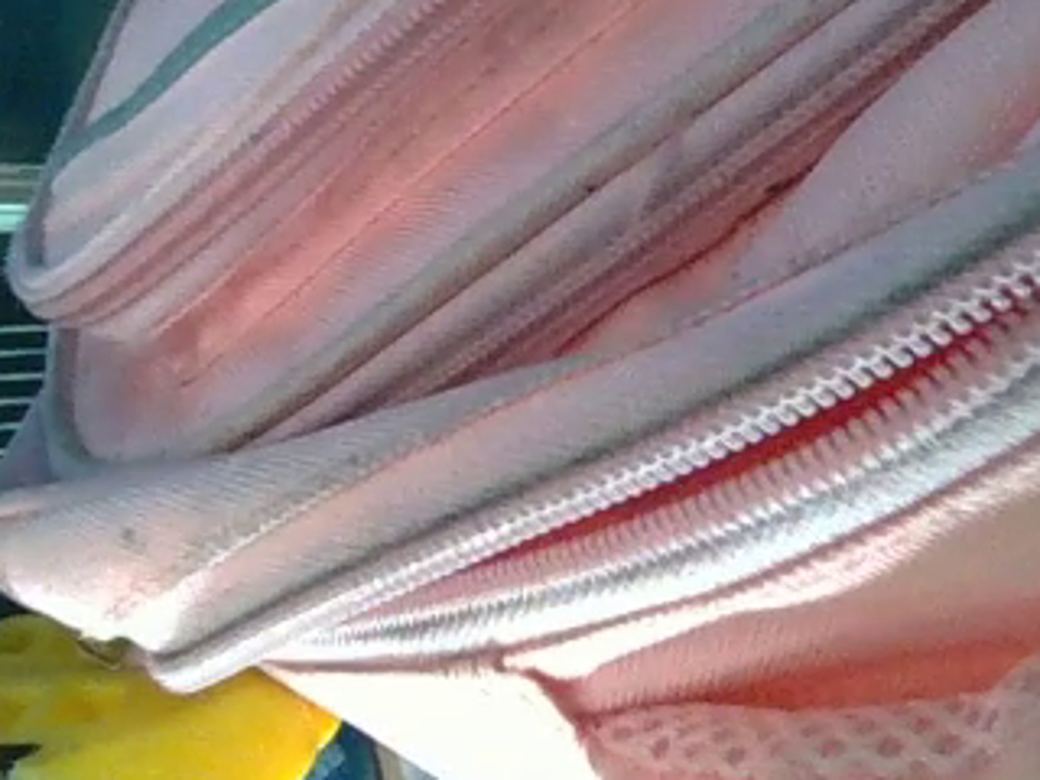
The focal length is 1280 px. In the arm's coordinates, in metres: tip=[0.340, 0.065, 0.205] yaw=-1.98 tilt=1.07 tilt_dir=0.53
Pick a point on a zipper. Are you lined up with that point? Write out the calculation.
Zipper: pixel (989, 329)
Going straight down, the gripper lands at: (831, 625)
Error right in the picture ≈ 0.019 m
Error up in the picture ≈ 0.026 m
Picture right, in the arm's axes = (cos(yaw), sin(yaw)) = (cos(-1.98), sin(-1.98)) = (-0.398, -0.917)
Picture up, in the arm's axes = (-sin(yaw), cos(yaw)) = (0.917, -0.398)
Move = error right × picture right + error up × picture up = 0.019 × (-0.398, -0.917) + 0.026 × (0.917, -0.398) = (0.016, -0.028) m
Goal = tip + move = (0.340, 0.065) + (0.016, -0.028) = (0.356, 0.037) m
Length of the move = √(0.016² + (-0.028)²) = 0.032 m
Lined up (within 0.02 m)? 0.032 ≥ 0.02, so no
